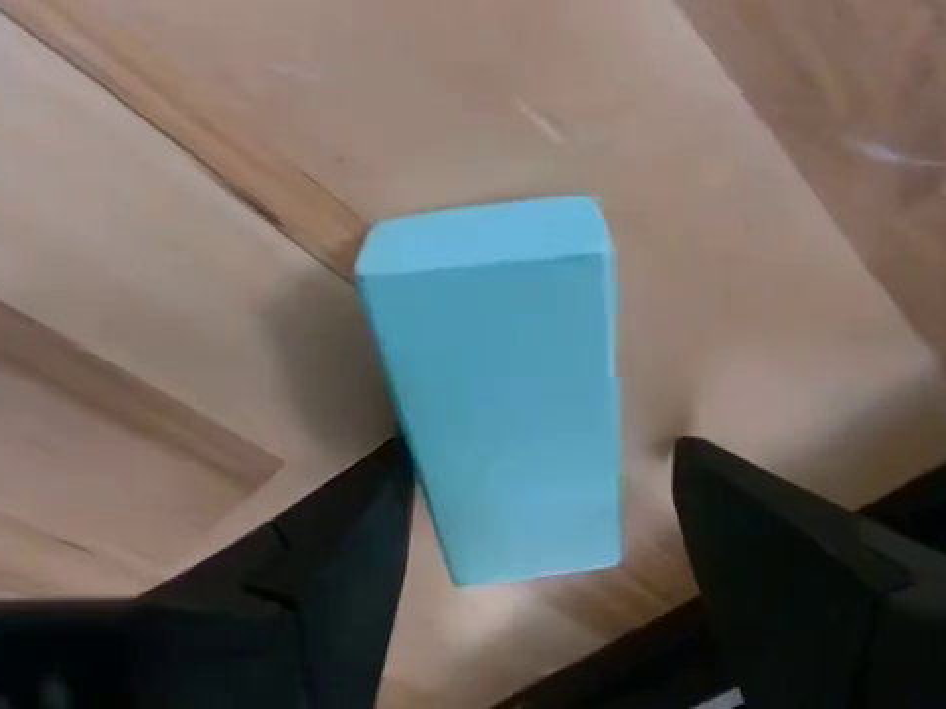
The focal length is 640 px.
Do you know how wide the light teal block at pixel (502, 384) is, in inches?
1.2 inches.

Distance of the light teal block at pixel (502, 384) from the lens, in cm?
8.7 centimeters.

